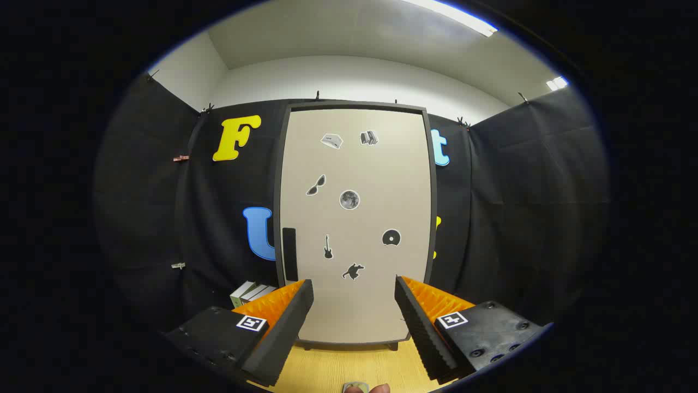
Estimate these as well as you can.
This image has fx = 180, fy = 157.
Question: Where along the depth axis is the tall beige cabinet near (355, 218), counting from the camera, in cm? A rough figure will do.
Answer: 39

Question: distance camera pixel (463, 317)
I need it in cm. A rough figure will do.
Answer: 6

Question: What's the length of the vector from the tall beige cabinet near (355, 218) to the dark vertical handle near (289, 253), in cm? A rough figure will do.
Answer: 18

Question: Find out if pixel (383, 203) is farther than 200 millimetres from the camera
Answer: Yes.

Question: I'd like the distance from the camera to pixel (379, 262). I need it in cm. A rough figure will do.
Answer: 38

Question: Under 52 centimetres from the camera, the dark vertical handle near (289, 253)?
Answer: Yes.

